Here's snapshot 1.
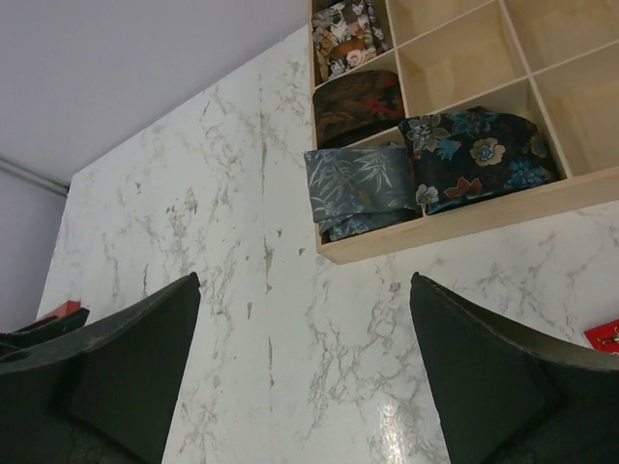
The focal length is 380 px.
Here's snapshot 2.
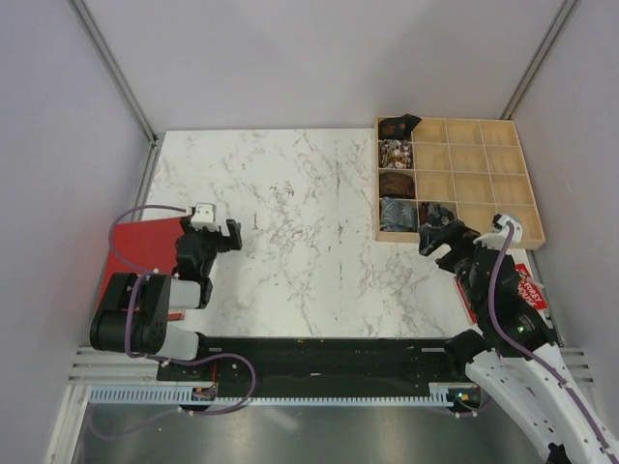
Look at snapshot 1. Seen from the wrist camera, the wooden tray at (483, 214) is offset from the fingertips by 154mm right.
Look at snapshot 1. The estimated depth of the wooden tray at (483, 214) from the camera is 323mm.
